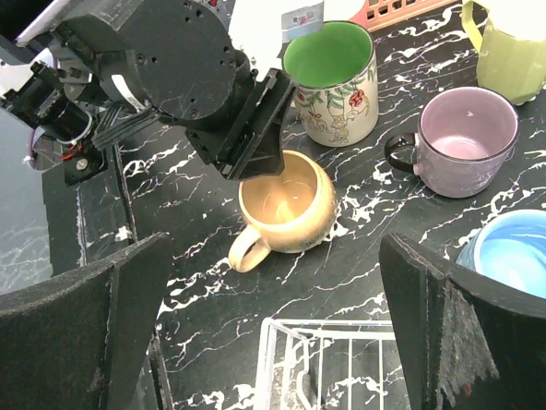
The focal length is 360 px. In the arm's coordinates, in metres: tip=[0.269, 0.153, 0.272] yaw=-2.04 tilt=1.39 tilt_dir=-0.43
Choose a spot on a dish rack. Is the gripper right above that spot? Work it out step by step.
Dish rack: at (323, 367)
Going straight down, the gripper lands at: (343, 331)
Error right in the picture ≈ -0.023 m
Error up in the picture ≈ -0.033 m
Picture right, in the arm's axes = (cos(yaw), sin(yaw)) = (cos(-2.04), sin(-2.04)) = (-0.452, -0.892)
Picture up, in the arm's axes = (-sin(yaw), cos(yaw)) = (0.892, -0.452)
Move = error right * picture right + error up * picture up = -0.023 * (-0.452, -0.892) + (-0.033) * (0.892, -0.452) = (-0.019, 0.035) m
Goal = tip + move = (0.269, 0.153) + (-0.019, 0.035) = (0.250, 0.188) m
Distance to move = sqrt((-0.019)^2 + 0.035^2) = 0.040 m
Lined up (within 0.02 m)? 0.040 >= 0.02, so no
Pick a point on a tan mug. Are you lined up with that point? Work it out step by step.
Tan mug: at (288, 208)
Going straight down, the gripper lands at: (343, 331)
Error right in the picture ≈ -0.051 m
Error up in the picture ≈ 0.136 m
Picture right, in the arm's axes = (cos(yaw), sin(yaw)) = (cos(-2.04), sin(-2.04)) = (-0.452, -0.892)
Picture up, in the arm's axes = (-sin(yaw), cos(yaw)) = (0.892, -0.452)
Move = error right * picture right + error up * picture up = -0.051 * (-0.452, -0.892) + 0.136 * (0.892, -0.452) = (0.144, -0.016) m
Goal = tip + move = (0.269, 0.153) + (0.144, -0.016) = (0.413, 0.137) m
Distance to move = sqrt(0.144^2 + (-0.016)^2) = 0.145 m
Lined up (within 0.02 m)? 0.145 >= 0.02, so no
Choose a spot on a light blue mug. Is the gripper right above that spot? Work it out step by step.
Light blue mug: at (533, 250)
Going straight down, the gripper lands at: (343, 331)
Error right in the picture ≈ 0.192 m
Error up in the picture ≈ 0.062 m
Picture right, in the arm's axes = (cos(yaw), sin(yaw)) = (cos(-2.04), sin(-2.04)) = (-0.452, -0.892)
Picture up, in the arm's axes = (-sin(yaw), cos(yaw)) = (0.892, -0.452)
Move = error right * picture right + error up * picture up = 0.192 * (-0.452, -0.892) + 0.062 * (0.892, -0.452) = (-0.031, -0.199) m
Goal = tip + move = (0.269, 0.153) + (-0.031, -0.199) = (0.238, -0.046) m
Distance to move = sqrt((-0.031)^2 + (-0.199)^2) = 0.201 m
Lined up (within 0.02 m)? 0.201 >= 0.02, so no
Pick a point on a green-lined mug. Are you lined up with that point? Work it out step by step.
Green-lined mug: at (330, 61)
Going straight down, the gripper lands at: (343, 331)
Error right in the picture ≈ 0.017 m (as if seen from straight overhead; perspective puts the point's pixel left of the landing spot)
Error up in the picture ≈ 0.308 m
Picture right, in the arm's axes = (cos(yaw), sin(yaw)) = (cos(-2.04), sin(-2.04)) = (-0.452, -0.892)
Picture up, in the arm's axes = (-sin(yaw), cos(yaw)) = (0.892, -0.452)
Move = error right * picture right + error up * picture up = 0.017 * (-0.452, -0.892) + 0.308 * (0.892, -0.452) = (0.267, -0.154) m
Goal = tip + move = (0.269, 0.153) + (0.267, -0.154) = (0.536, -0.001) m
Distance to move = sqrt(0.267^2 + (-0.154)^2) = 0.308 m
Lined up (within 0.02 m)? 0.308 >= 0.02, so no
